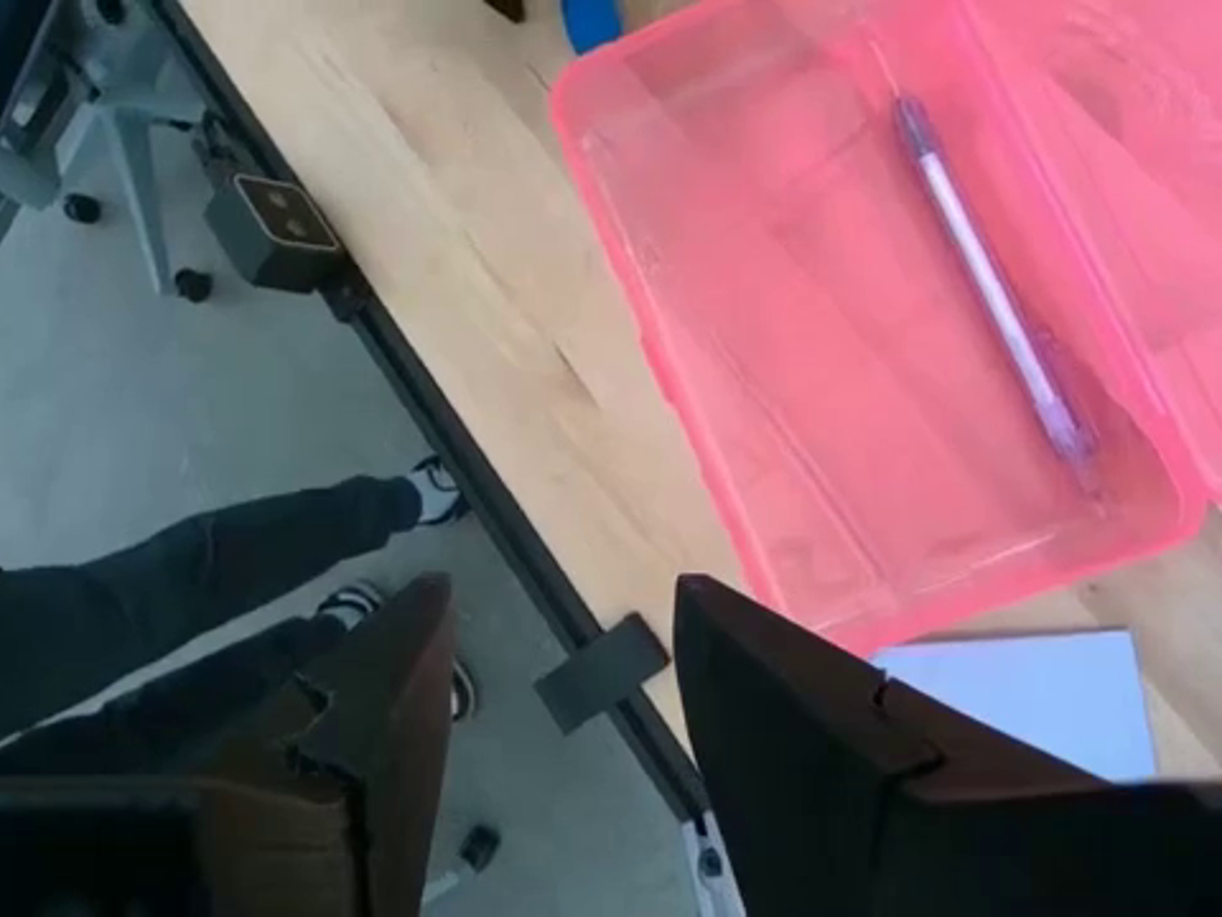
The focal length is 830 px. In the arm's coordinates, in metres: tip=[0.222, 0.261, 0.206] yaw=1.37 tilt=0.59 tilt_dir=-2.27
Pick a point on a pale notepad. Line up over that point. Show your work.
Pale notepad: pixel (1011, 686)
Spot straight below the gripper: (832, 466)
Offset right in the picture: about 0.060 m
Offset up in the picture: about -0.071 m
Picture right, in the arm's axes = (cos(yaw), sin(yaw)) = (cos(1.37), sin(1.37)) = (0.199, 0.980)
Picture up, in the arm's axes = (-sin(yaw), cos(yaw)) = (-0.980, 0.199)
Move = offset right * picture right + offset up * picture up = 0.060 * (0.199, 0.980) + (-0.071) * (-0.980, 0.199) = (0.082, 0.045) m
New position = tip + move = (0.222, 0.261) + (0.082, 0.045) = (0.304, 0.306) m
Distance to move = sqrt(0.082^2 + 0.045^2) = 0.094 m
Lined up before moving (within 0.02 m)? 0.094 >= 0.02, so no
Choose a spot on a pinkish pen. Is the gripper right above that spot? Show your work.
Pinkish pen: pixel (986, 268)
Spot straight below the gripper: (832, 466)
Offset right in the picture: about 0.046 m
Offset up in the picture: about 0.068 m
Picture right, in the arm's axes = (cos(yaw), sin(yaw)) = (cos(1.37), sin(1.37)) = (0.199, 0.980)
Picture up, in the arm's axes = (-sin(yaw), cos(yaw)) = (-0.980, 0.199)
Move = offset right * picture right + offset up * picture up = 0.046 * (0.199, 0.980) + 0.068 * (-0.980, 0.199) = (-0.057, 0.059) m
New position = tip + move = (0.222, 0.261) + (-0.057, 0.059) = (0.165, 0.320) m
Distance to move = sqrt((-0.057)^2 + 0.059^2) = 0.082 m
Lined up (within 0.02 m)? 0.082 >= 0.02, so no
